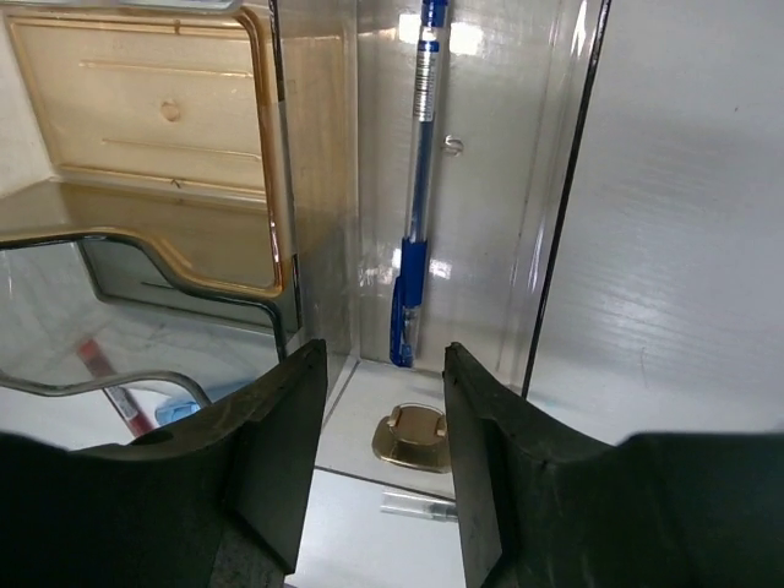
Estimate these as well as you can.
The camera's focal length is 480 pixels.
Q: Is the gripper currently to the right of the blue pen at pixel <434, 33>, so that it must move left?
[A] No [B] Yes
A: A
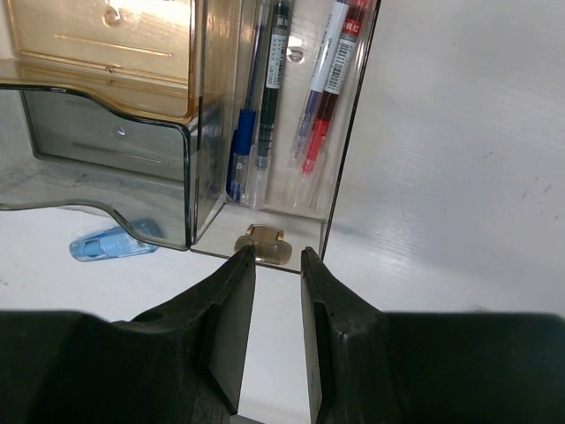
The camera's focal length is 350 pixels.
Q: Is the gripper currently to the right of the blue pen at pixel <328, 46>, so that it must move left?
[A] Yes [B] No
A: B
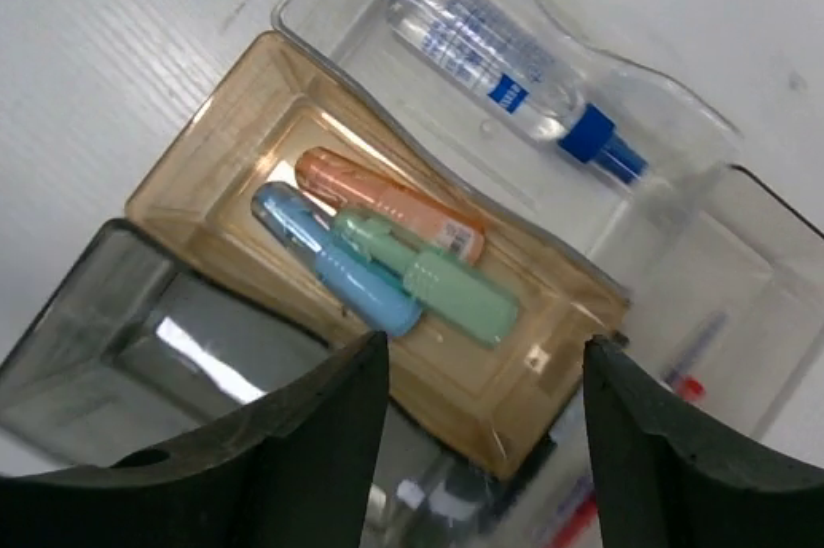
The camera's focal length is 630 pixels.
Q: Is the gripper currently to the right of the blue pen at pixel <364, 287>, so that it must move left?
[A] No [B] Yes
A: B
